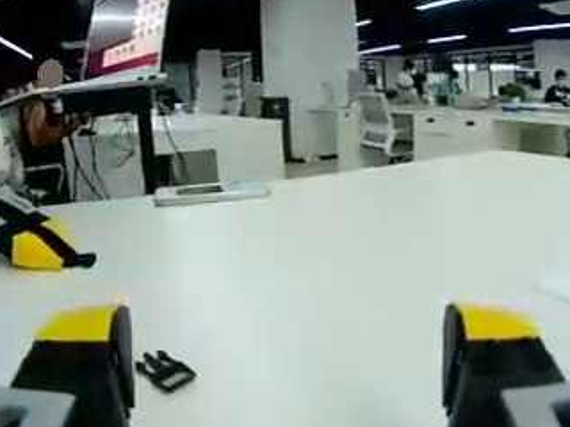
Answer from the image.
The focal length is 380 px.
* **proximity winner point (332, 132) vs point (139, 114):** point (139, 114)
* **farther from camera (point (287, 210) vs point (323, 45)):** point (323, 45)
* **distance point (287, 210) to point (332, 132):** 4.311 m
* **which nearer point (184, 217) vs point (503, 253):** point (503, 253)
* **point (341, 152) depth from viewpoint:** 3.959 m
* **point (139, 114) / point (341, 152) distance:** 3.329 m
